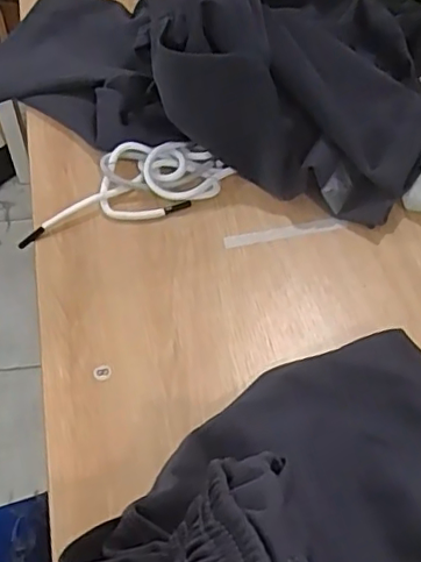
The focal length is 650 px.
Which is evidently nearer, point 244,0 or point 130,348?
point 130,348

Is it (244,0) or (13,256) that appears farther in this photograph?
(13,256)

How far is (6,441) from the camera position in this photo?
1.219m

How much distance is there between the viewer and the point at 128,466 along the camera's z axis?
391 mm

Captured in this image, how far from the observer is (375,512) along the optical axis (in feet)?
1.194

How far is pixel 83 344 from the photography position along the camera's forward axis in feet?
1.467

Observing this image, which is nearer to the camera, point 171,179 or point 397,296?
point 397,296

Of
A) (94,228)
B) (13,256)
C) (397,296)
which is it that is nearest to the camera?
(397,296)

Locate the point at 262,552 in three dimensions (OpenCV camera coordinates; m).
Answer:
(0.018, 0.094, 0.235)

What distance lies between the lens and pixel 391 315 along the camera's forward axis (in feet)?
1.493

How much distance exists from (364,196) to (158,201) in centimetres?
16.3

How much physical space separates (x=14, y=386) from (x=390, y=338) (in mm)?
990

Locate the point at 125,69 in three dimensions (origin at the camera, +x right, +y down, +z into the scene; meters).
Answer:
(-0.081, -0.199, 0.602)

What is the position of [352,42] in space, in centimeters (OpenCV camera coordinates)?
(12.6, -21.0, 56.1)

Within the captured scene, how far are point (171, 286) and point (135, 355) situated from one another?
0.061 metres

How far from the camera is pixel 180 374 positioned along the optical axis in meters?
0.434

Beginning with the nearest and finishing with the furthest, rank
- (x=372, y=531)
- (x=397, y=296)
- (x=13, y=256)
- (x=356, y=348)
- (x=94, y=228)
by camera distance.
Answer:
(x=372, y=531) → (x=356, y=348) → (x=397, y=296) → (x=94, y=228) → (x=13, y=256)

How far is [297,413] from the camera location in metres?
0.395

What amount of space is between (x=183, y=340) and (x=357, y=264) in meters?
0.143

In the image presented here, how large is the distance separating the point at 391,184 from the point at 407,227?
0.037 meters

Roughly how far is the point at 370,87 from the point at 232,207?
15.6 centimetres

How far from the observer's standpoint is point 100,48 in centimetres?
63.9

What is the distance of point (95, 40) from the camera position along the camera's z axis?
0.653 meters
